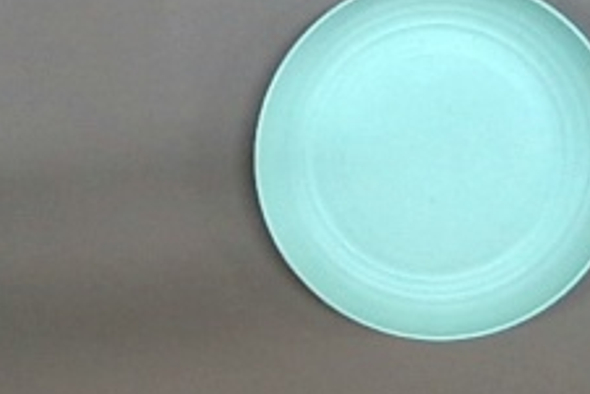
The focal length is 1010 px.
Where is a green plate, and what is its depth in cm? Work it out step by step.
Location: (439, 155)
Edges: (312, 26), (572, 286)
Apparent size = √((572 − 312)² + (286 − 26)²) = 368 px
True size ≈ 22.7 cm
Depth = focal length × true size ÷ apparent size = 1010 × 22.7 ÷ 368 = 62.3 cm
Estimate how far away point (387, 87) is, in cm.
63.0
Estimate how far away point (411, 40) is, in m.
0.63
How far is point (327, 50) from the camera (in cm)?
62.5
